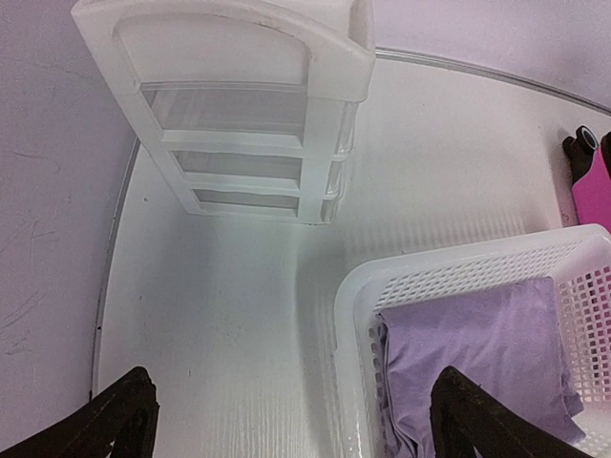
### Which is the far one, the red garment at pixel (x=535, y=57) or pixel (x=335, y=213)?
I'd need a view that shows the red garment, and this one doesn't.

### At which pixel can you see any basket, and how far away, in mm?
(x=458, y=277), 272 millimetres

